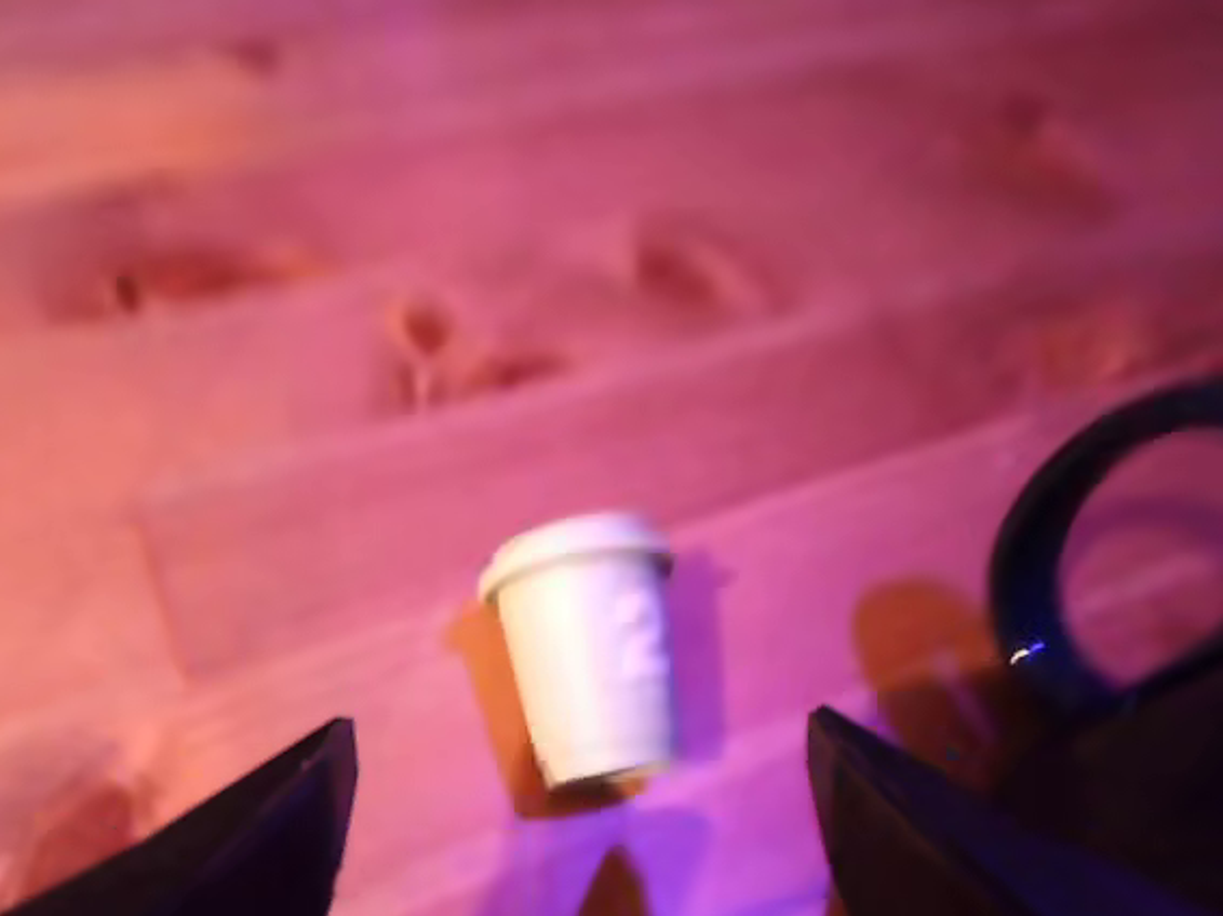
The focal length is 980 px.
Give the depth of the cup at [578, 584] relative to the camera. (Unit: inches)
The camera is 6.4 in from the cup at [578, 584].
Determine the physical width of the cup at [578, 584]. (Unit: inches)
Maybe 1.1 in.
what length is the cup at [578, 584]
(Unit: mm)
Maybe 43 mm.
